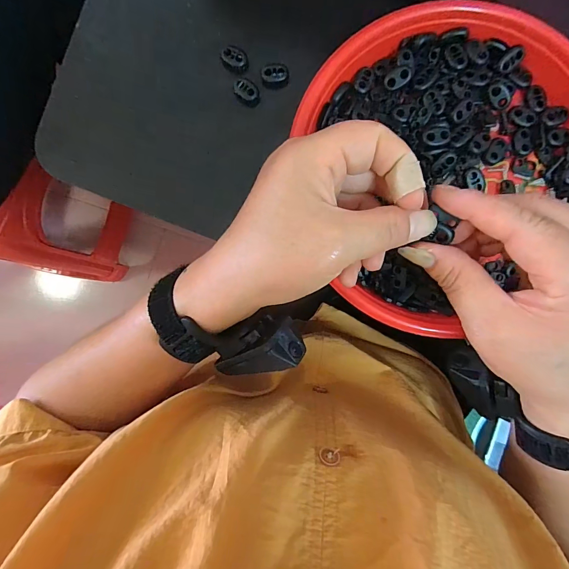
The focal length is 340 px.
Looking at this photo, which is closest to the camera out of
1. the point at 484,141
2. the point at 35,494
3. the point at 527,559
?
the point at 35,494

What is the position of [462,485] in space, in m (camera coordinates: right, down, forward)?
(0.115, 0.130, 0.223)

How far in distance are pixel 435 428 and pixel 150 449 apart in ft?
0.671

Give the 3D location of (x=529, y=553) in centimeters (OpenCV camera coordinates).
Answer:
(14.8, 16.4, 20.9)

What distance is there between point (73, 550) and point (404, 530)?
0.163m

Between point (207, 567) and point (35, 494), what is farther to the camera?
point (35, 494)

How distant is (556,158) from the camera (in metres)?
0.273

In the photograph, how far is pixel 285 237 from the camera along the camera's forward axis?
0.543ft

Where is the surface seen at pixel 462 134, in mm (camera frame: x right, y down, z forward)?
(137, -115, 265)

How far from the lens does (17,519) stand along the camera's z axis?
17.3 cm

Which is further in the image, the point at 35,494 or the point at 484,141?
the point at 484,141

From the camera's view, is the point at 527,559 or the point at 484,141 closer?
the point at 527,559

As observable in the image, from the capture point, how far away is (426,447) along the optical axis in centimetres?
24.2

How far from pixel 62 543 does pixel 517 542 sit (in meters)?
0.258

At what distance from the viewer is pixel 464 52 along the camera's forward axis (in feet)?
0.868

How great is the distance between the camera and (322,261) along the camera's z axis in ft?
0.551

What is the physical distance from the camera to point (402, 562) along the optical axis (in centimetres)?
16.8

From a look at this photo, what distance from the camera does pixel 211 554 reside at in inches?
5.89

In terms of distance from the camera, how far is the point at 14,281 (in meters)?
1.029

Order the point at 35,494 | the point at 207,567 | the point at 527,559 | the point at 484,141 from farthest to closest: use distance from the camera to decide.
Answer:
the point at 484,141 > the point at 527,559 > the point at 35,494 > the point at 207,567

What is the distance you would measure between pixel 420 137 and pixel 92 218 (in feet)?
3.491

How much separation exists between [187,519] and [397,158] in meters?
0.205
